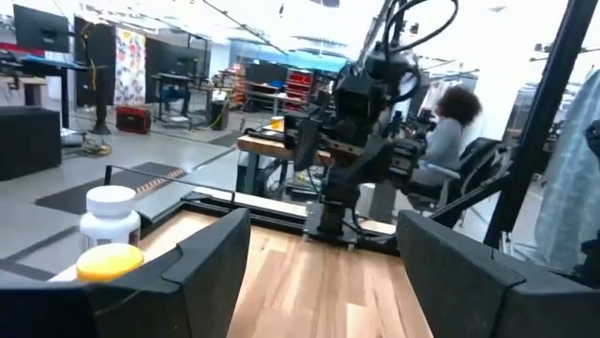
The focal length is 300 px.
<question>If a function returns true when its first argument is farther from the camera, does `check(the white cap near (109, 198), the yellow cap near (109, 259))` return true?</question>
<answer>yes</answer>
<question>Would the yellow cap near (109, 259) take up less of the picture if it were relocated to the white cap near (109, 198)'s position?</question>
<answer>yes</answer>
